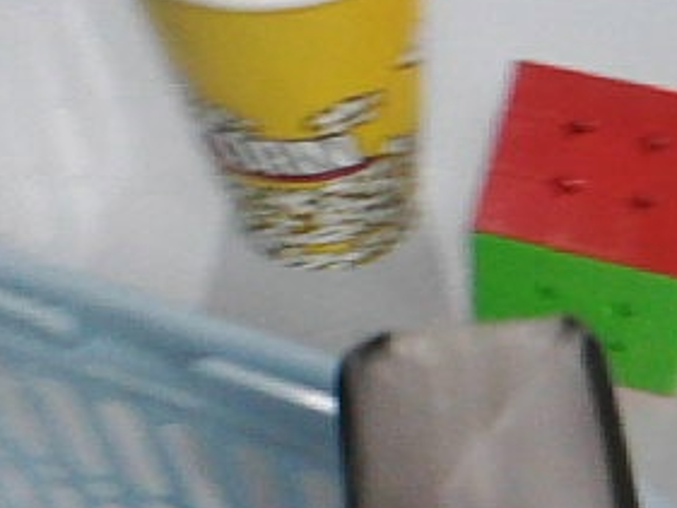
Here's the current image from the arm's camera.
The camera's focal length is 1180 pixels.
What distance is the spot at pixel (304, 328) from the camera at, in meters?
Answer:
0.511
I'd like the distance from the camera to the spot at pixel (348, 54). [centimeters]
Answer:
39.9
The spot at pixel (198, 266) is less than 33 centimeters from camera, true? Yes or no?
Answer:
No
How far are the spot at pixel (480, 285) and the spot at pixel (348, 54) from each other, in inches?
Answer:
4.2
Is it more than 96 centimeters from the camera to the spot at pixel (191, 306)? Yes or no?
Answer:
No
